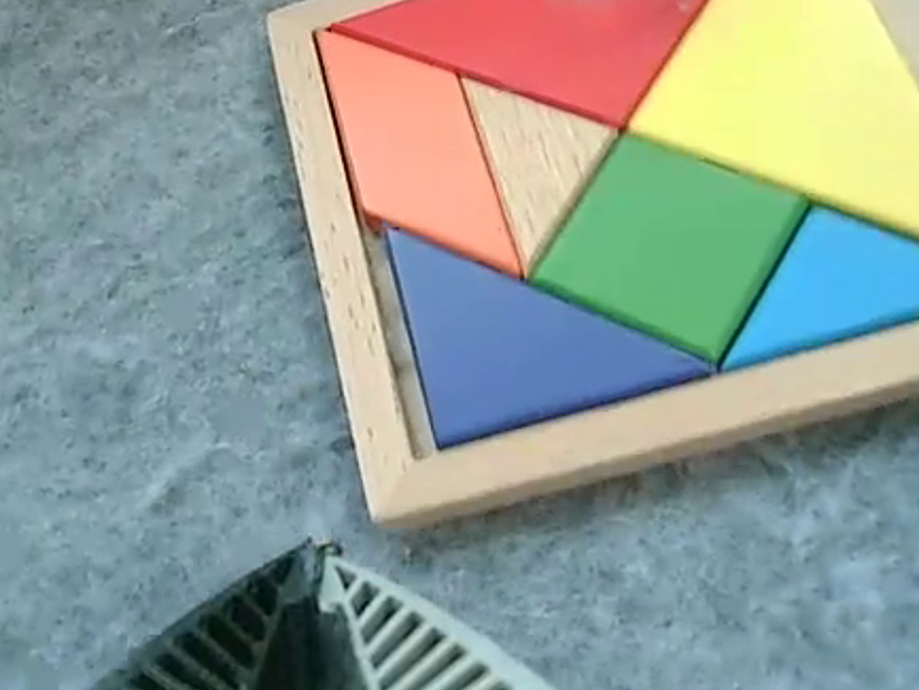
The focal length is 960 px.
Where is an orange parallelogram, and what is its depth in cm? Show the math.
Location: (419, 145)
Edge pixels: (351, 175), (476, 134)
Apparent span = √((476 - 351)² + (175 - 134)²) = 132 px
Physical span ≈ 2.5 cm
Distance from the camera = focal length · physical span / apparent span = 960 · 2.5 / 132 = 18.2 cm
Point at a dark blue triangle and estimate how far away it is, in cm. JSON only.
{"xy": [525, 347], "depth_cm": 16.7}
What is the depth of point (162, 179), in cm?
21.2
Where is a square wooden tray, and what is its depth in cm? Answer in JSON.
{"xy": [578, 459], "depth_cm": 15.9}
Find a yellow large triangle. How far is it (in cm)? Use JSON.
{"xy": [822, 94], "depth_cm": 17.1}
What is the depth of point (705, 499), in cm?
16.0
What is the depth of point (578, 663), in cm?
15.5
